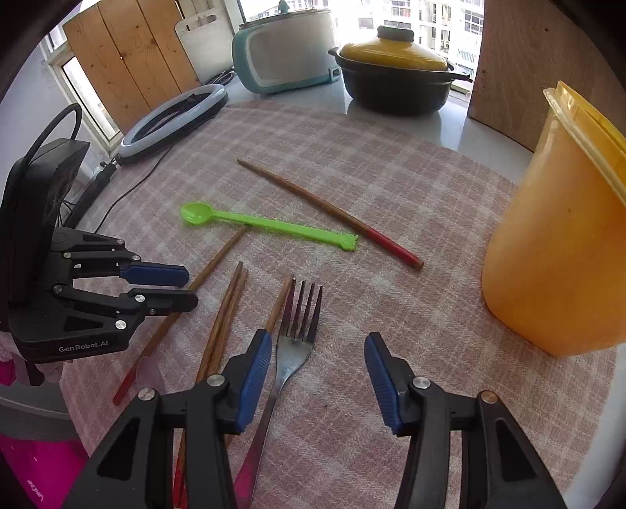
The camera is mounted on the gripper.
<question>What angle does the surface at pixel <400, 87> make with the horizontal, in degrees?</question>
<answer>~72 degrees</answer>
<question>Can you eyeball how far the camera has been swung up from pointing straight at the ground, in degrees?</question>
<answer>~31 degrees</answer>
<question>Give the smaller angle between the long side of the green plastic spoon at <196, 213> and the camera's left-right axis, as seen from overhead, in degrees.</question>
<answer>~21 degrees</answer>
